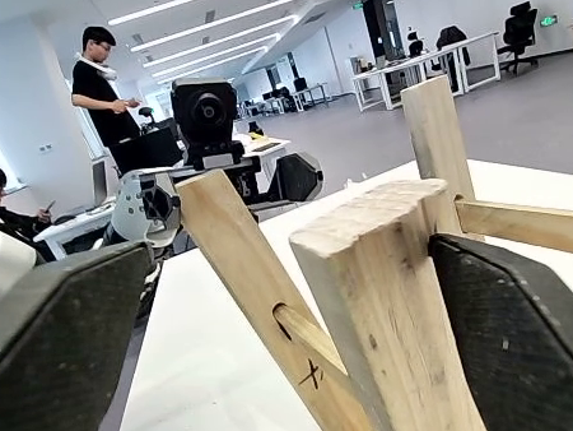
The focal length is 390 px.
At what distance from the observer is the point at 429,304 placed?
0.350 ft

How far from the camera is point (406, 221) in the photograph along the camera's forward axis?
0.095 metres

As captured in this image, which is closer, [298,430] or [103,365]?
[103,365]

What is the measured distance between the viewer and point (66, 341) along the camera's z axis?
65mm

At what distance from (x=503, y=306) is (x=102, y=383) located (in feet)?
0.251

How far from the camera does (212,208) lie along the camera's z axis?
0.679 feet

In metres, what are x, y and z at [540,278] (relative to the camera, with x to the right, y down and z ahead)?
(0.043, 0.011, 0.066)

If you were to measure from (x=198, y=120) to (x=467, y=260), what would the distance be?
0.723ft

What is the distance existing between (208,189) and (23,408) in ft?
0.510

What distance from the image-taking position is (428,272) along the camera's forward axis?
0.341 ft

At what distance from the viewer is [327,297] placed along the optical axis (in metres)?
0.104

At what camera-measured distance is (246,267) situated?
22.0 centimetres

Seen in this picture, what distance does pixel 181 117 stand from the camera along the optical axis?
262mm

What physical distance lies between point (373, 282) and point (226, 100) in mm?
202

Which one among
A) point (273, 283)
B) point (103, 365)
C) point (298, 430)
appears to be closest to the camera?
point (103, 365)

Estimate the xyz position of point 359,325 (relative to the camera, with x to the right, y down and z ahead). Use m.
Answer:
(0.019, 0.029, 0.100)

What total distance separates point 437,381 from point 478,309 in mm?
49

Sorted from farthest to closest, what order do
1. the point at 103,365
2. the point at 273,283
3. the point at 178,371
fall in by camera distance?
the point at 178,371, the point at 273,283, the point at 103,365

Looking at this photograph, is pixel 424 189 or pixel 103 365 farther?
pixel 424 189

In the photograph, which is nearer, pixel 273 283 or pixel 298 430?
pixel 273 283

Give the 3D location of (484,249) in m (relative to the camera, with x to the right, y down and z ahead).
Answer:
(0.041, 0.007, 0.080)

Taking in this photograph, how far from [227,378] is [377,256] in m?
0.359

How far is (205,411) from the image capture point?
0.369m
